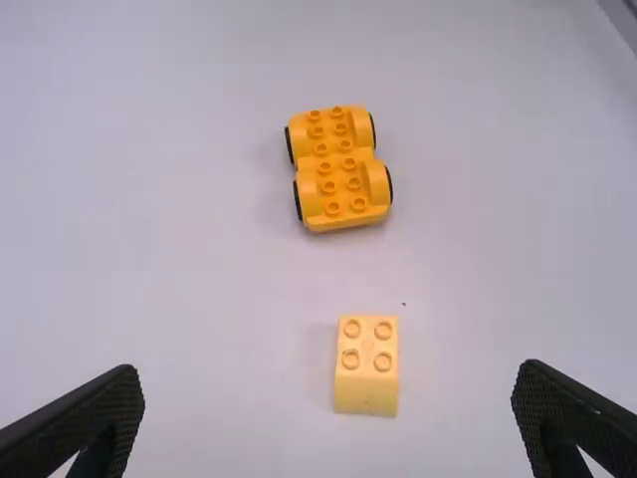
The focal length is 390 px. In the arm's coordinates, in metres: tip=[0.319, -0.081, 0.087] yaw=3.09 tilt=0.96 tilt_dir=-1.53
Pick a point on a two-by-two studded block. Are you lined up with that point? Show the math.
Two-by-two studded block: at (366, 382)
Where the gripper would land if it went straight down: (358, 422)
Offset right in the picture ~ 0.005 m
Offset up in the picture ~ 0.016 m
Picture right, in the arm's axes = (cos(yaw), sin(yaw)) = (cos(3.09), sin(3.09)) = (-0.999, 0.052)
Picture up, in the arm's axes = (-sin(yaw), cos(yaw)) = (-0.052, -0.999)
Move = offset right * picture right + offset up * picture up = 0.005 * (-0.999, 0.052) + 0.016 * (-0.052, -0.999) = (-0.006, -0.016) m
Target = tip + move = (0.319, -0.081) + (-0.006, -0.016) = (0.313, -0.097) m
Distance to move = sqrt((-0.006)**2 + (-0.016)**2) = 0.017 m
Lined up (within 0.02 m)? 0.017 < 0.02, so yes
